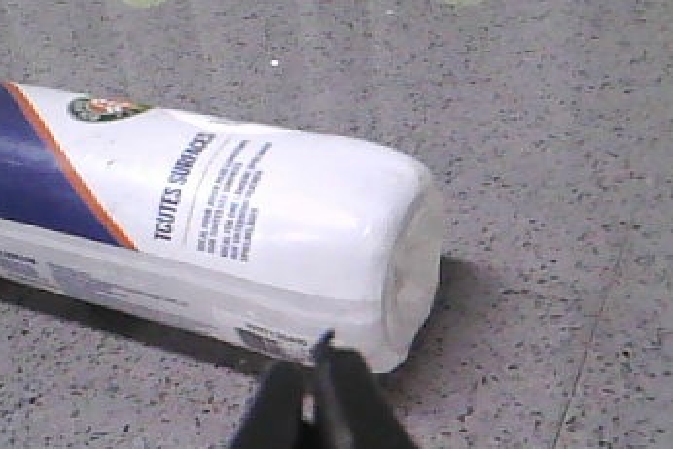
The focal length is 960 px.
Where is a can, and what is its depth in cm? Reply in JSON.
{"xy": [267, 240], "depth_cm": 28.4}
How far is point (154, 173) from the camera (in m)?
0.30
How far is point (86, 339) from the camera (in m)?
0.35
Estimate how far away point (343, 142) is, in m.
0.30
